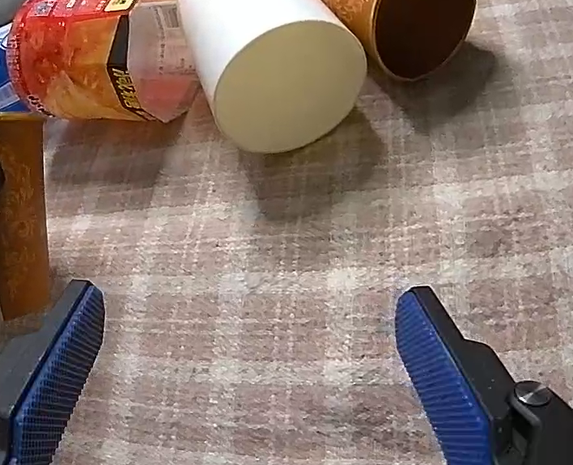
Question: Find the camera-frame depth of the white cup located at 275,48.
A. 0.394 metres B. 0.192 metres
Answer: B

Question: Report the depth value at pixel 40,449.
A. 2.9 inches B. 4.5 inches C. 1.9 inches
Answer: A

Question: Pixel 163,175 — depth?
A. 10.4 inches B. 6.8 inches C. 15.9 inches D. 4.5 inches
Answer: A

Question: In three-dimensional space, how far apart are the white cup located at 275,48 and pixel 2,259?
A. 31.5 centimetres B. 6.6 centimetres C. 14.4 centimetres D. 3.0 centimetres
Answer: C

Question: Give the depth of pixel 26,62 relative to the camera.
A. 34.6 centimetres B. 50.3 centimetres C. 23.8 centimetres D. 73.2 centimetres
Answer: C

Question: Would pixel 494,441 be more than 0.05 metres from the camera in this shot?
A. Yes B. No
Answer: A

